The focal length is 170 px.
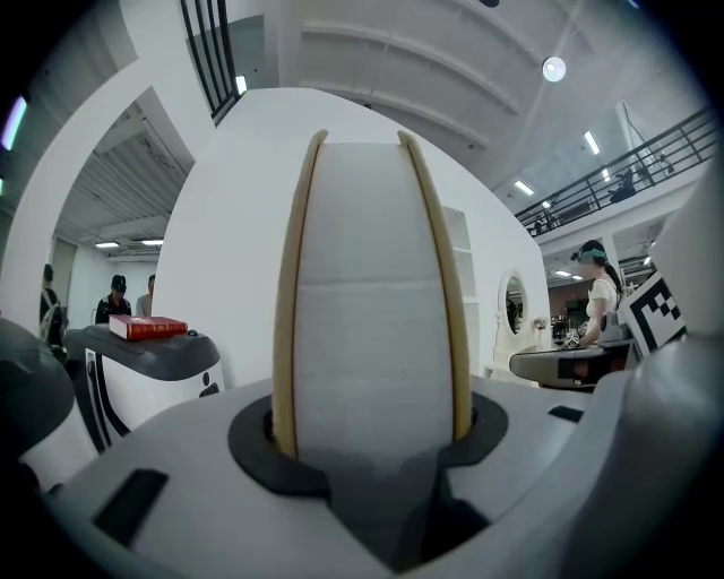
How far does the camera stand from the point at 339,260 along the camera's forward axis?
0.071 m

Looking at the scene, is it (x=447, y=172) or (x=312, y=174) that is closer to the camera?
(x=312, y=174)

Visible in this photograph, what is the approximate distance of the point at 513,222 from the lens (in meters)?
1.655

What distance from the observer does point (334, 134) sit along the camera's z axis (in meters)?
1.185

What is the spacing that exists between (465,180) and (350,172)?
212.0cm

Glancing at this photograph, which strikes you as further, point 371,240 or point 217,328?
point 217,328

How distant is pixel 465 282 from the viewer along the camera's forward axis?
99.3 centimetres

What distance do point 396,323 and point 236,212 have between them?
1306mm

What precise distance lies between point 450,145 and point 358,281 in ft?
17.677

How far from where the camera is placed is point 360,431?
0.179ft

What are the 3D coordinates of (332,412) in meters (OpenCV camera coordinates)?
(-0.012, 0.047, 0.056)

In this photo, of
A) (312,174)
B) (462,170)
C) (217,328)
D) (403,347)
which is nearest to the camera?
(403,347)

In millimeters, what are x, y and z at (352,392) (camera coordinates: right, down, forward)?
(-4, 40, 58)

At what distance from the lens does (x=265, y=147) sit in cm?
102.5

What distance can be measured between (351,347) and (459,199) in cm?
186.8

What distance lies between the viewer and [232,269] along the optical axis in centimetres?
86.5

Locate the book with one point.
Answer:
[148, 328]

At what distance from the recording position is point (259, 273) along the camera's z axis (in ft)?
2.949
